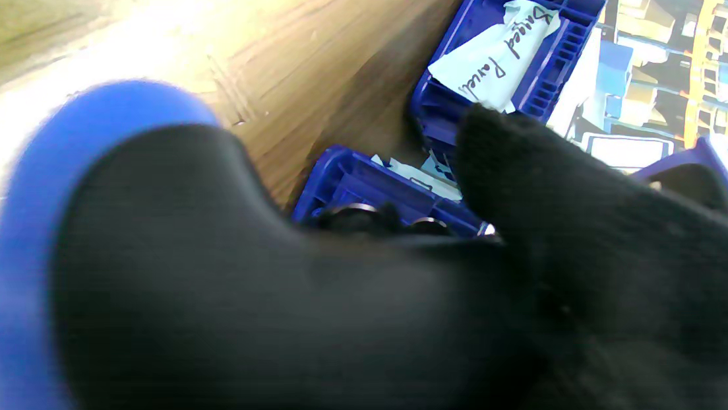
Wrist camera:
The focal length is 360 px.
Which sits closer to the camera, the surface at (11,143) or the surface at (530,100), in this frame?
the surface at (11,143)
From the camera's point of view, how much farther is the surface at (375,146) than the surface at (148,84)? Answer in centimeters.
roughly 23.8 centimeters
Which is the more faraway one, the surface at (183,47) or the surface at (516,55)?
the surface at (516,55)
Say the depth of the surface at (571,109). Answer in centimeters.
roughly 69.1 centimeters
